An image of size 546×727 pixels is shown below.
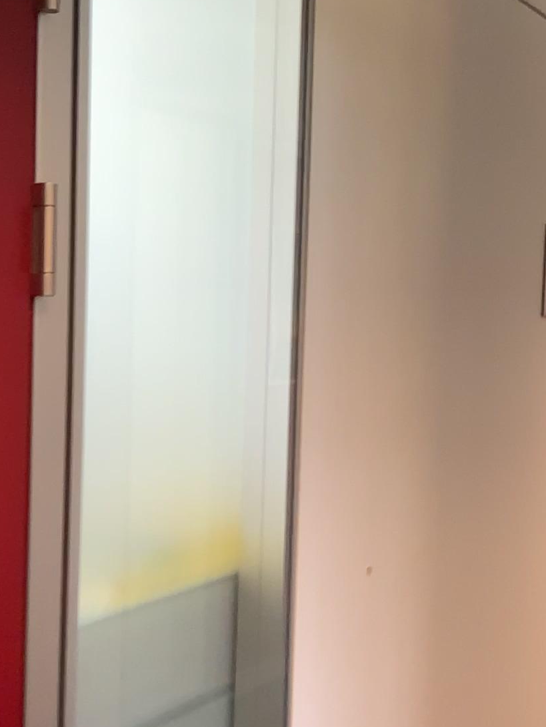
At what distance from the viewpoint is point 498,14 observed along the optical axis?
2.15 metres

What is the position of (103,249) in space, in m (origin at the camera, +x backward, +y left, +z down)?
(-1.36, 0.21, -0.14)

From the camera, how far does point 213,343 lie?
1.62 meters

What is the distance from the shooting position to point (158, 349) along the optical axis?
4.90ft

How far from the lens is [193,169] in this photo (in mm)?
1539

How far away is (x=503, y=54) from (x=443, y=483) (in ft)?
2.94

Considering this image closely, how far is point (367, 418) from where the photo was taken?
5.88ft

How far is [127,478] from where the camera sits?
4.77ft

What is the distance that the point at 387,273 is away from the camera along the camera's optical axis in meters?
1.82

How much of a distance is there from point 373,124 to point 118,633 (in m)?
0.89

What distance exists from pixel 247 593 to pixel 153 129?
2.33ft

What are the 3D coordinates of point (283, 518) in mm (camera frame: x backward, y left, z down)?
(-1606, -15, 234)

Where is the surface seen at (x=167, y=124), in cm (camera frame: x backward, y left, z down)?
(-147, 14, -33)

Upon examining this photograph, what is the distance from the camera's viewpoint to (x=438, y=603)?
2.06m

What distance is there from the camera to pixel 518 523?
7.86 feet
